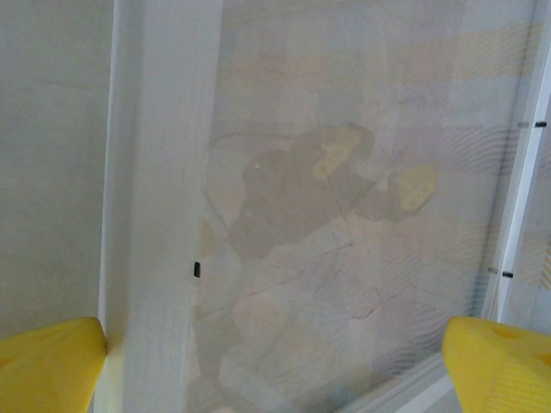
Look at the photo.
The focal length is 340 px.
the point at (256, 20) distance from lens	0.119 m
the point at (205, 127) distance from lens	0.101 m
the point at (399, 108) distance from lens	0.185 m
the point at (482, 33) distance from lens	0.233 m
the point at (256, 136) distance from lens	0.128 m
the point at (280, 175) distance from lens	0.139 m
